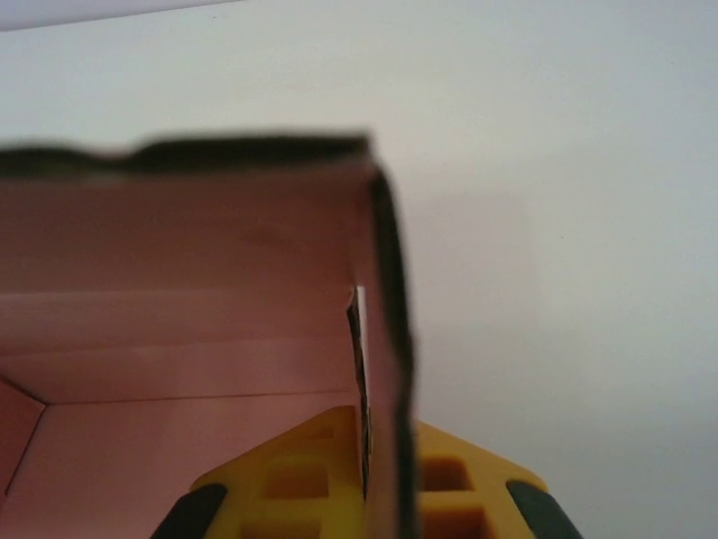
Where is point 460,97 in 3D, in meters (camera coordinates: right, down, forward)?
(0.063, -0.110, 0.279)

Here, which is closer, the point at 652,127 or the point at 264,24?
the point at 652,127

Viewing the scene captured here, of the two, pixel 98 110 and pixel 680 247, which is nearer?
pixel 680 247

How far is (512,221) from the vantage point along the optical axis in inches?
8.64

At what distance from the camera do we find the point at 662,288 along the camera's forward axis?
0.19 m

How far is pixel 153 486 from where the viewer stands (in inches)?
6.14

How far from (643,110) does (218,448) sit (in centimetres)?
29.2

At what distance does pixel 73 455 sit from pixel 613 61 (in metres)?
0.37

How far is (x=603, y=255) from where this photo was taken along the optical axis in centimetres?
20.5

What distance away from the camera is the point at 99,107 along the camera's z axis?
11.77 inches

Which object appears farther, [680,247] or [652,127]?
[652,127]

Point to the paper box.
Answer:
[190,336]

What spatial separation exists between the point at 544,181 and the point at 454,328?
103mm

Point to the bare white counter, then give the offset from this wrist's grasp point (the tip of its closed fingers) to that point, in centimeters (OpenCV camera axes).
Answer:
(562, 226), offset (9.8, -5.7, 12.2)

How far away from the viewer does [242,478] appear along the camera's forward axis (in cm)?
6.6

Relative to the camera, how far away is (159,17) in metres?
0.37

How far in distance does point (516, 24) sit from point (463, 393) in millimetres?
287

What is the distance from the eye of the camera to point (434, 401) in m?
0.17

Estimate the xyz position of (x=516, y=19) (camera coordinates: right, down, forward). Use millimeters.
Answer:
(117, -188, 327)
